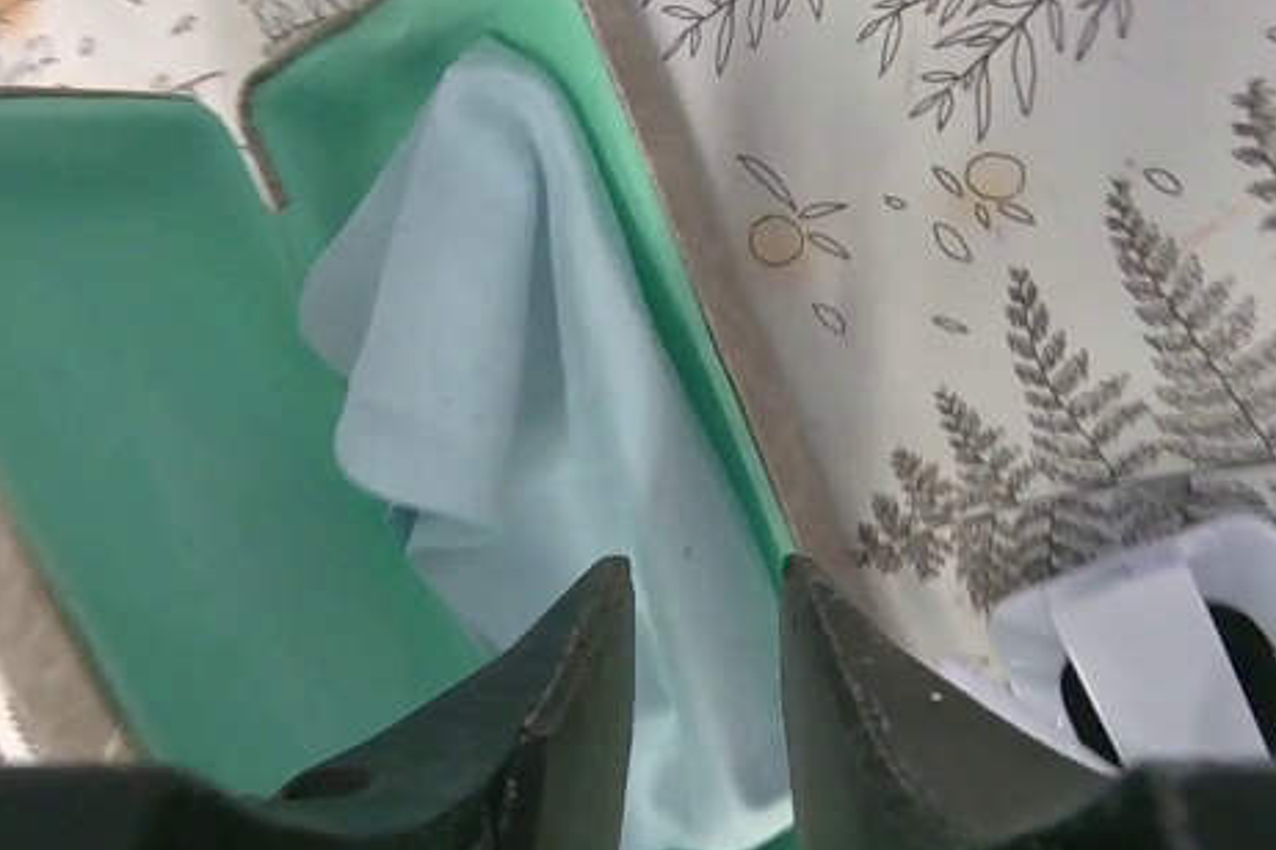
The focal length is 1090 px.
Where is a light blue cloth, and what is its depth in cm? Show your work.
Pixel: (520, 415)
Edge pixels: (409, 533), (691, 413)
Apparent size = √((691 - 409)² + (533 - 413)²) = 306 px
Physical size ≈ 4.9 cm
Distance = focal length · physical size / apparent size = 1090 · 4.9 / 306 = 17.5 cm
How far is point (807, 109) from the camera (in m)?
0.159
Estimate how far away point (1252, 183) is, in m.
0.141
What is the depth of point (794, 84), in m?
0.159
